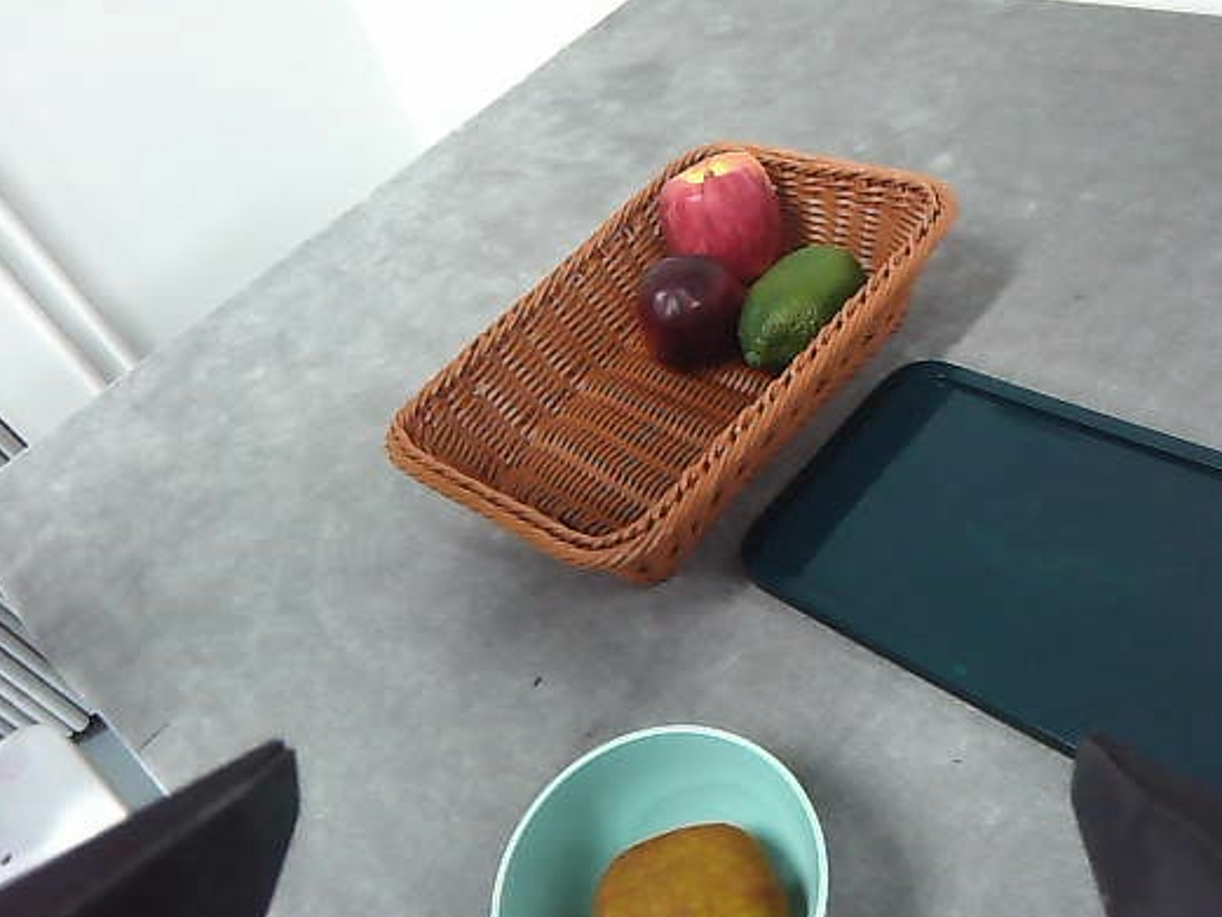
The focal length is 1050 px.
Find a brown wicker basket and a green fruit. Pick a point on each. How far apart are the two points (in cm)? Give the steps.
Brown wicker basket: at (573, 425), depth ~ 60.4 cm
Green fruit: at (796, 301), depth ~ 54.3 cm
Offset across the image ~ 13.4 cm
Depth offset = 60.4 - 54.3 = 6.1 cm
Distance = sqrt(offset across the image**2 + depth offset**2) = sqrt(13.4**2 + 6.1**2) = 14.7 cm
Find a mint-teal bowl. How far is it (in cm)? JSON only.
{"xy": [550, 861], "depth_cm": 40.4}
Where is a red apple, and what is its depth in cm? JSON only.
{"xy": [723, 212], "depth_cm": 59.2}
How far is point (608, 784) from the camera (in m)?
0.413
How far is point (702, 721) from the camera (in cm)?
46.8
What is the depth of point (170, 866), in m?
0.097
